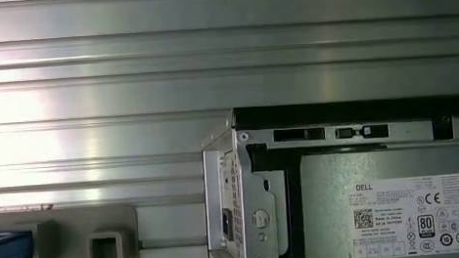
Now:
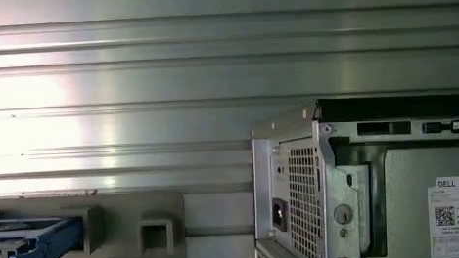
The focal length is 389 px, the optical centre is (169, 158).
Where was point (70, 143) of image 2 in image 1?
[28, 158]
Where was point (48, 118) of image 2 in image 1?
[2, 135]
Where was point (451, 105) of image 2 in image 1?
[361, 111]
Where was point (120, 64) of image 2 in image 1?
[73, 81]
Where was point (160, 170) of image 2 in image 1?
[113, 184]
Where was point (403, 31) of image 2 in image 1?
[346, 45]
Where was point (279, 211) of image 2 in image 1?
[227, 221]
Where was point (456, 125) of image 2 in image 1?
[367, 130]
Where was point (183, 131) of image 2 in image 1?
[136, 145]
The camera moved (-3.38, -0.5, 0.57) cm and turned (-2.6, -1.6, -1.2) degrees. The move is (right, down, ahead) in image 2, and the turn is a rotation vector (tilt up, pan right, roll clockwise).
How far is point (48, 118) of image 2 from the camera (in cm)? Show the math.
In image 1: (2, 135)
Lens distortion: small
With the camera's turn undone = (2, 135) rotated by (2.6, 1.6, 1.2) degrees = (15, 114)
Disparity in x = 15 - 48 = -33 px
Pixels from centre = 15 - 169 = -154 px
Depth = (focal length · move right - pixels from centre · move ahead) / disparity = (389 · (-3.38) - (-154) · 0.57) / (-33) = (-1314.82 - (-87.78)) / (-33) = -1227.04 / (-33) = 37.2 cm
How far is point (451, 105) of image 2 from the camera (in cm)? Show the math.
In image 1: (361, 111)
Lens distortion: small
With the camera's turn undone = (361, 111) rotated by (2.6, 1.6, 1.2) degrees = (377, 96)
Disparity in x = 377 - 451 = -74 px
Pixels from centre = 377 - 169 = 208 px
Depth = (focal length · move right - pixels from centre · move ahead) / disparity = (389 · (-3.38) - 208 · 0.57) / (-74) = (-1314.82 - 118.56) / (-74) = -1433.38 / (-74) = 19.4 cm
